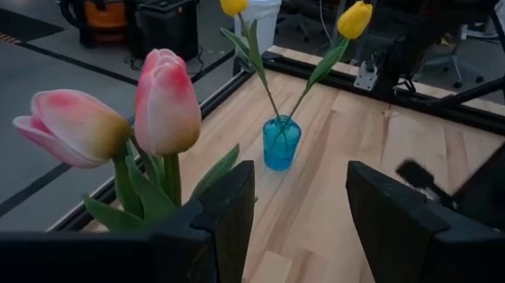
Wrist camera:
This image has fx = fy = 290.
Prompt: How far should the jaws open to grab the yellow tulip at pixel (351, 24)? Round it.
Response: about 0.03 m

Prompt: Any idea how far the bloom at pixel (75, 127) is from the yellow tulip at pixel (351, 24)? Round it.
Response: about 0.31 m

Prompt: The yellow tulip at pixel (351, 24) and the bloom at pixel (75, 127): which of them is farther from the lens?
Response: the yellow tulip

